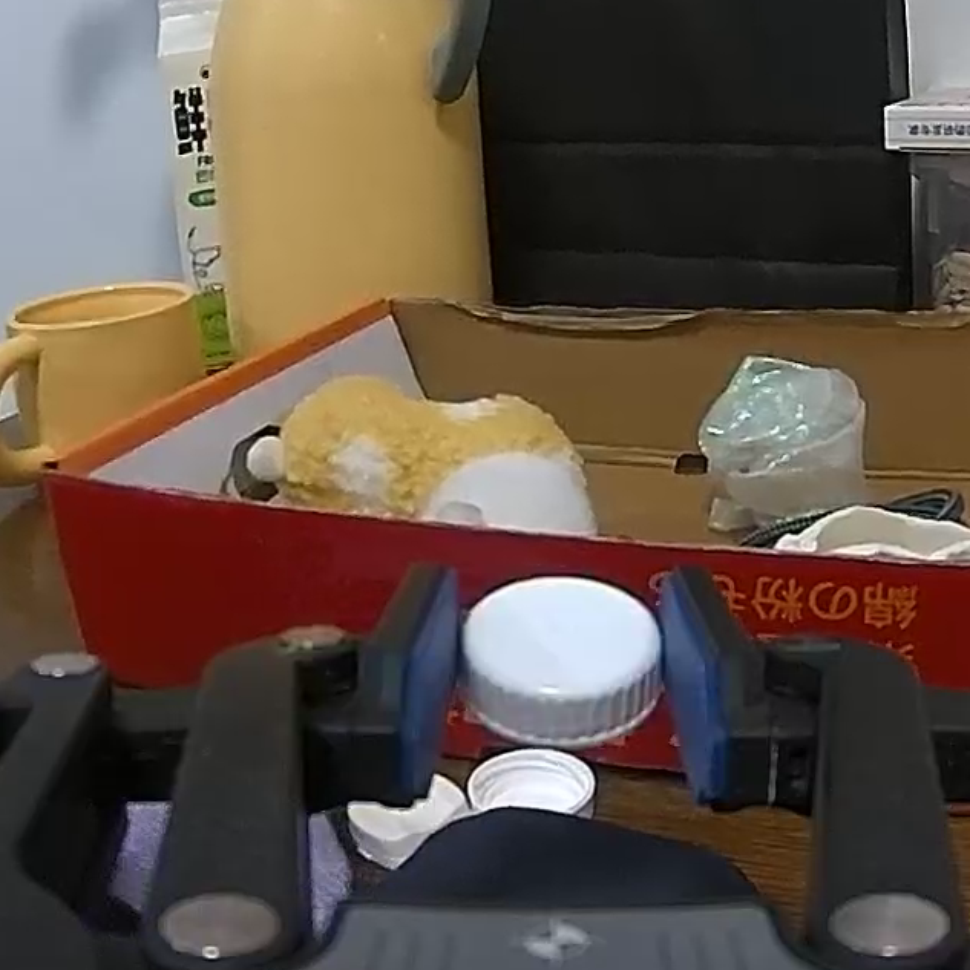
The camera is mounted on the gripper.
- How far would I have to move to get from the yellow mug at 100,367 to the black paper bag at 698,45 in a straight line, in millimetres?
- around 348mm
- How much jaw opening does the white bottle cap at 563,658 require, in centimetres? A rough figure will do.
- around 2cm
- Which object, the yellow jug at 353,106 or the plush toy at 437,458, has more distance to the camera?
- the yellow jug
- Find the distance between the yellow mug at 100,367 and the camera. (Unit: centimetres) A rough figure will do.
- around 48cm
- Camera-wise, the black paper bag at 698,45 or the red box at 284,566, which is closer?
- the red box
